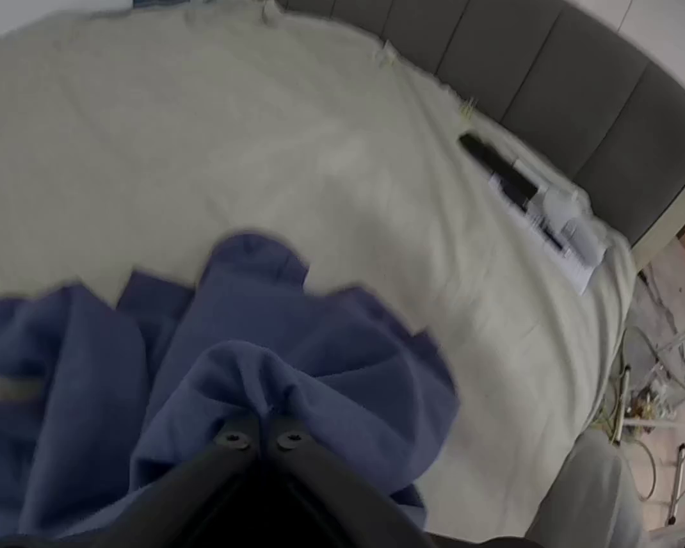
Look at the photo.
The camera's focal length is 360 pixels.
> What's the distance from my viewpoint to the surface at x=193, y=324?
The camera is 21 cm from the surface at x=193, y=324.
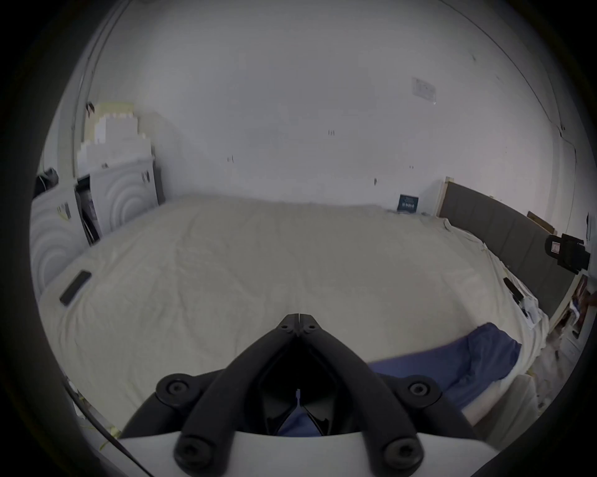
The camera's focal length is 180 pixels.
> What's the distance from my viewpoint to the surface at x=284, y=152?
The camera is 103 cm from the surface at x=284, y=152.
